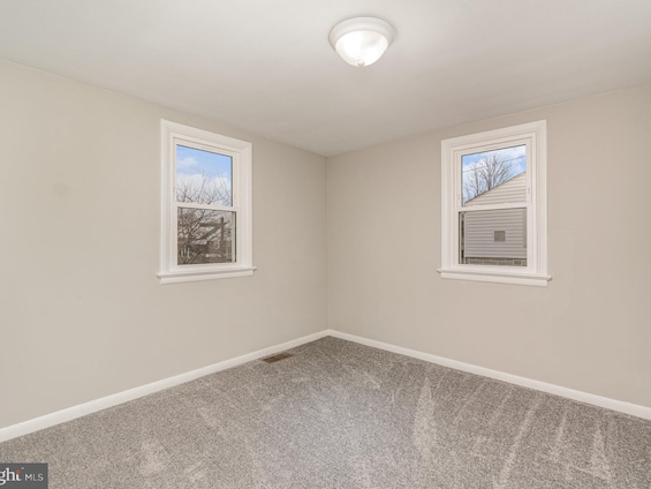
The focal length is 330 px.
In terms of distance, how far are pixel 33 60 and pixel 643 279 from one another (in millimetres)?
4426

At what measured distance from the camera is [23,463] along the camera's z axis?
198 centimetres

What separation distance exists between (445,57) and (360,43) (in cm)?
63

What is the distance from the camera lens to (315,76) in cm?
237

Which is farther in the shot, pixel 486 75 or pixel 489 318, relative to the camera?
pixel 489 318

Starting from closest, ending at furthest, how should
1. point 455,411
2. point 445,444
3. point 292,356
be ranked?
point 445,444 → point 455,411 → point 292,356

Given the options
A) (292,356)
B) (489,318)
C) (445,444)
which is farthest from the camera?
(292,356)

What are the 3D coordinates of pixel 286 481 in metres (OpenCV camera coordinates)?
(-0.20, 1.26, 1.77)

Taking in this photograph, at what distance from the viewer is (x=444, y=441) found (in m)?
2.08

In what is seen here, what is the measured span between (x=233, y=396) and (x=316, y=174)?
2759 millimetres

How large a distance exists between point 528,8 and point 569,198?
161 cm

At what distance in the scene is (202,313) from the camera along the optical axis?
3.21m

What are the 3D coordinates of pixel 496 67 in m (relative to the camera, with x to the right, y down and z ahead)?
(1.15, -1.19, 2.19)

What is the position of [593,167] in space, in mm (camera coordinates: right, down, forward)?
(2102, -599, 2517)

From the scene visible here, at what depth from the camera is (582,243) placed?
257 centimetres

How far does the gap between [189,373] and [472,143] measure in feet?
11.3

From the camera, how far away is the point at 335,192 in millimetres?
4384

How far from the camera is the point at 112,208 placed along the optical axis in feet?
8.70

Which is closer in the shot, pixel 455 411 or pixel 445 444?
pixel 445 444

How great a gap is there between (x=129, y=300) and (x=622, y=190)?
392cm

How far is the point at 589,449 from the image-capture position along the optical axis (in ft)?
6.46

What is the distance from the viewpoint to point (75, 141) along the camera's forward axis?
2.48 metres

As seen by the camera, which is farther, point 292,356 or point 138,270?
point 292,356
